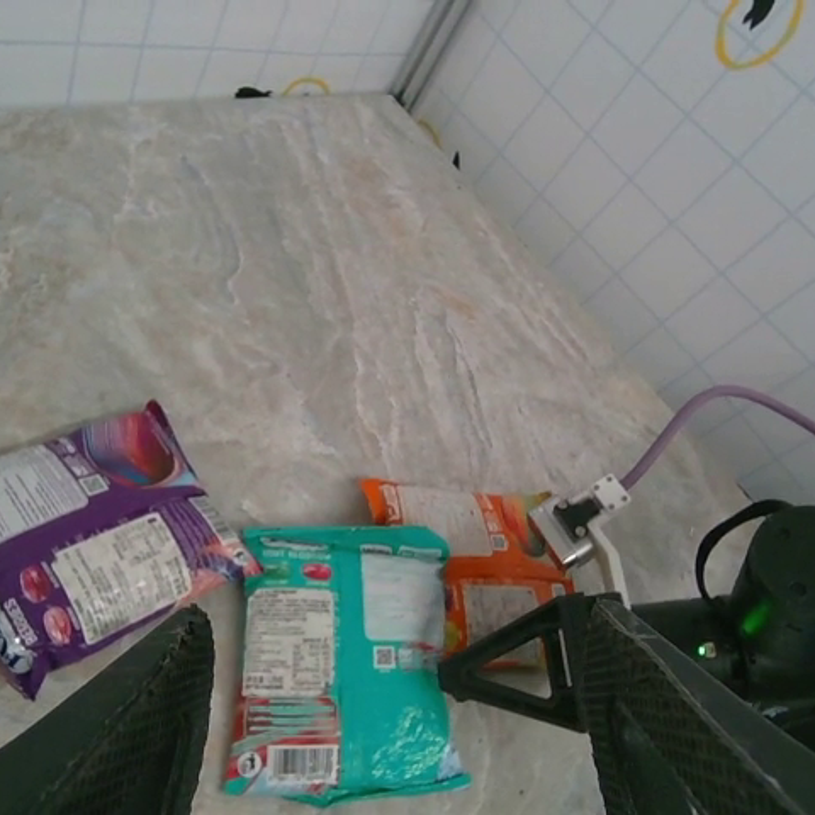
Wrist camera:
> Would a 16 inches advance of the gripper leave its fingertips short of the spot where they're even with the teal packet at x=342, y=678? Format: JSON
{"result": false}
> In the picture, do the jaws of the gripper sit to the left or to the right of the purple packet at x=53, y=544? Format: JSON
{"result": "right"}
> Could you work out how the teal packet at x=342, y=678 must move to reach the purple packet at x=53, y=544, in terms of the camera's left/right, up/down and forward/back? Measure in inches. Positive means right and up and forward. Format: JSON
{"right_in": -5.5, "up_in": 3.2, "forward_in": -1.5}
